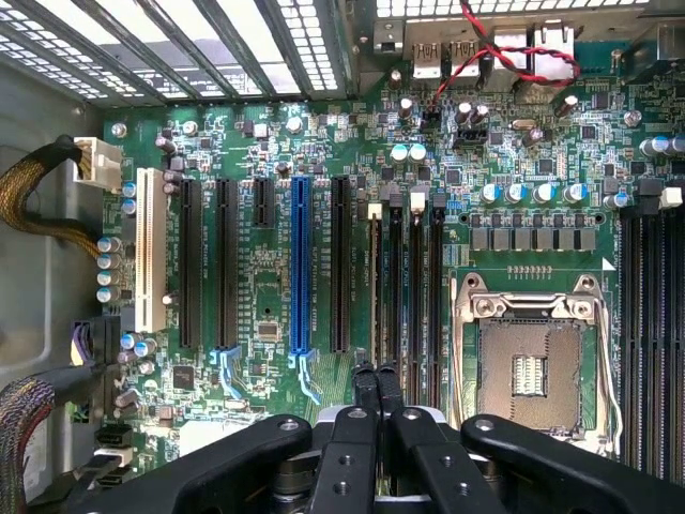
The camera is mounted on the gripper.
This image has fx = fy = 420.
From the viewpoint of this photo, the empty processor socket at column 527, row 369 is twenty-one centimetres away.
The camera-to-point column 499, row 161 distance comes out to twenty-one centimetres.
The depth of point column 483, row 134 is twenty-one centimetres.
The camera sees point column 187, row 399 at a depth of twenty-three centimetres.
